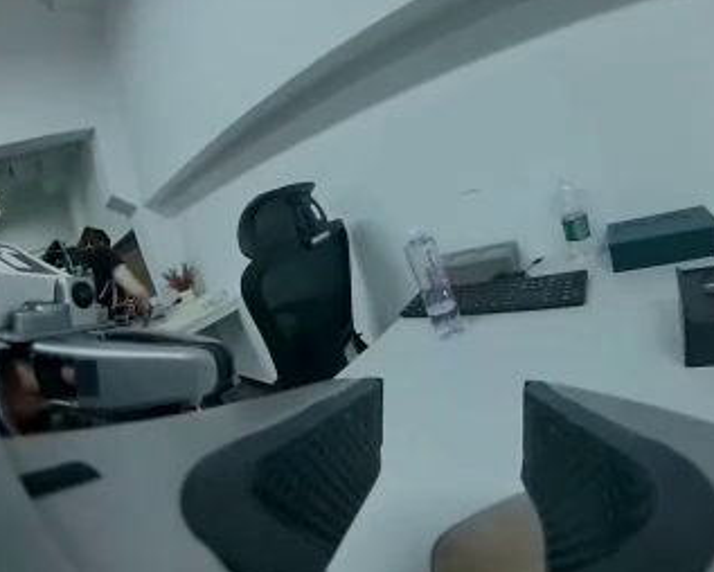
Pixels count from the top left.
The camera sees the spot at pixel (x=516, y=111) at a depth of 27.2 in.
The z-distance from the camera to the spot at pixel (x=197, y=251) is 88.9 in.
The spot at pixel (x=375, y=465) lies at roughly 4.6 in from the camera.
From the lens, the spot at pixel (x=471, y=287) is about 31.6 in away.
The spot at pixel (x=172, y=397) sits 6.9 in from the camera.
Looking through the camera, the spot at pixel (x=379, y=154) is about 40.2 in away.
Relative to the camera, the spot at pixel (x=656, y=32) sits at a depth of 15.7 in.
